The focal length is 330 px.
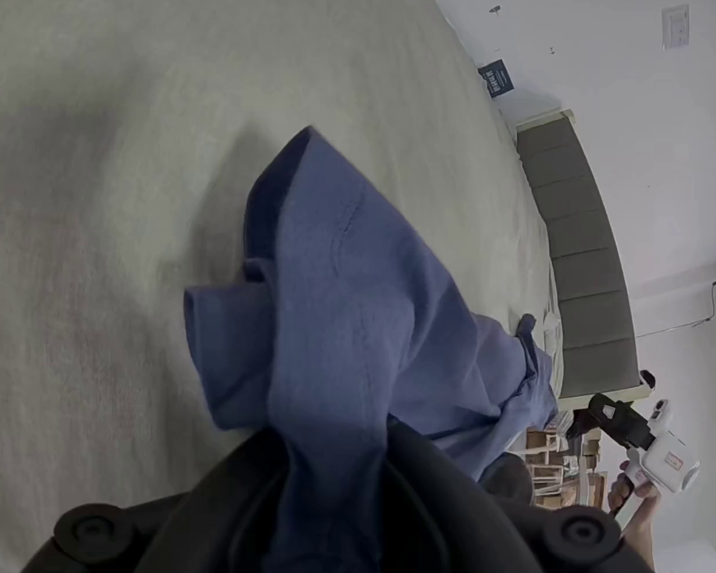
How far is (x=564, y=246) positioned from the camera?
1.05 m

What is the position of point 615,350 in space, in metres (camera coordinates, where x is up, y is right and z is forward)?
(-0.233, 0.855, 0.878)

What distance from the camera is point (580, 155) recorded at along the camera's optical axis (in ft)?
3.57

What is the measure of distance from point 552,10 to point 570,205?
741 mm

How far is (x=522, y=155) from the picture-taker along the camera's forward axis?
1.23m

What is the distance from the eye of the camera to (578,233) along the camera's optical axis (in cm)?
103.4

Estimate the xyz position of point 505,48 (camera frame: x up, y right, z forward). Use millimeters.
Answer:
(886, 580, 956)

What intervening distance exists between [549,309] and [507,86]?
92.2 cm

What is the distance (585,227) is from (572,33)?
2.482ft

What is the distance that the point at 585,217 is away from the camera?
1029 millimetres

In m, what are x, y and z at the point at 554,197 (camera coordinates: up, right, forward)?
(0.330, 0.771, 1.112)

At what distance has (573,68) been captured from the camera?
0.98 metres

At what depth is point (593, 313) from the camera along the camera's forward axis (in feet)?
3.12

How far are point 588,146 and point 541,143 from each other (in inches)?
21.14

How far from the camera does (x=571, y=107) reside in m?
1.18

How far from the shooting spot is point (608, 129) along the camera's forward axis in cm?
126.5
